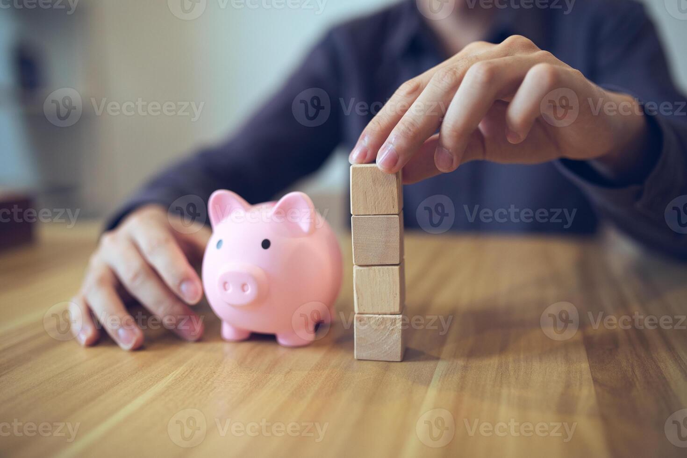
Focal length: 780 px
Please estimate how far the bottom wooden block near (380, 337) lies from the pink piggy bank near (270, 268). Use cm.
About 7.9 cm apart.
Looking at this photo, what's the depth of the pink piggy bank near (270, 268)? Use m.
I'd estimate 0.473 m.
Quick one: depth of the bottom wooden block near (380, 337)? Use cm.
Depth: 46.7 cm.
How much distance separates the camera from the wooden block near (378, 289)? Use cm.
Its depth is about 46.0 cm.
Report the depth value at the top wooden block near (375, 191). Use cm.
About 45.2 cm from the camera.
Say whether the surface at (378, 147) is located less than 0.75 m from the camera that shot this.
Yes
